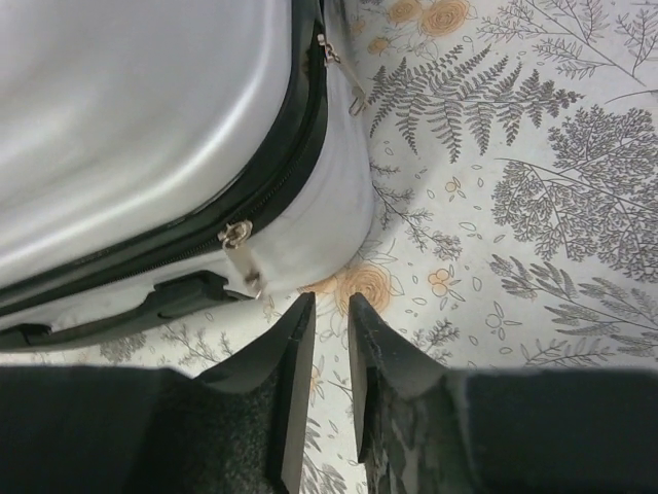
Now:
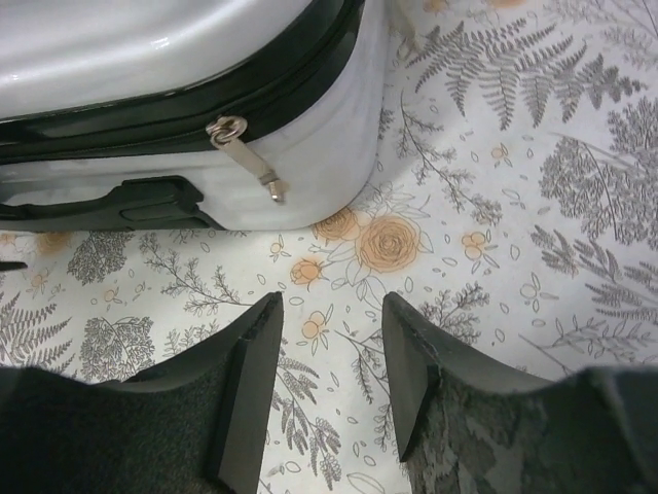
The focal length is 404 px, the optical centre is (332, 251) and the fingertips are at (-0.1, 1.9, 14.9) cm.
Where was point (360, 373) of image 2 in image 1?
[353, 417]
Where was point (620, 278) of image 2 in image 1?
[576, 296]
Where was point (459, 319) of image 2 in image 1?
[434, 356]
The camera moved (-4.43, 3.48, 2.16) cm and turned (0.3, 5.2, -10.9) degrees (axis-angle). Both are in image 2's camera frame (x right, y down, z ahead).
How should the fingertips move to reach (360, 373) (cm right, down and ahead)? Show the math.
Same point in image 1: (353, 417)
Lens distortion: small
With the camera's turn undone = (353, 417) rotated by (-0.3, -5.2, 10.9) degrees = (284, 417)
Parallax in x = 284 - 360 = -76 px
Pixels from centre = 284 - 332 = -48 px
Depth = (focal length × move right - pixels from centre × move ahead) / parallax = (404 × (-4.43) - (-48) × 2.16) / (-76) = (-1789.72 - (-103.68)) / (-76) = -1686.04 / (-76) = 22.2 cm
Right of the camera = (x - centre x) × depth / focal length = (360 - 332) × 22.2 / 404 = 1.5 cm
Down from the camera = (y - centre y) × depth / focal length = (373 - 251) × 22.2 / 404 = 6.7 cm
From the fingertips = (right, down, depth) - fingertips = (1.5, 6.7, 22.2) - (-0.1, 1.9, 14.9) = (1.6, 4.8, 7.3) cm
Between the fingers? no
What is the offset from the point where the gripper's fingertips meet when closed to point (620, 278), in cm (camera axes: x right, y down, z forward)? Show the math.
Same point in image 1: (576, 296)
Lens distortion: small
With the camera's turn undone = (576, 296) rotated by (-0.3, -5.2, 10.9) degrees = (517, 336)
Parallax in x = 517 - 620 = -103 px
Pixels from centre = 517 - 332 = 185 px
Depth = (focal length × move right - pixels from centre × move ahead) / parallax = (404 × (-4.43) - 185 × 2.16) / (-103) = (-1789.72 - 399.6) / (-103) = -2189.32 / (-103) = 21.3 cm
Right of the camera ≈ 15.4 cm
Down from the camera ≈ 1.4 cm
From the fingertips = (right, down, depth) - fingertips = (15.4, 1.4, 21.3) - (-0.1, 1.9, 14.9) = (15.5, -0.5, 6.4) cm
Between the fingers? no
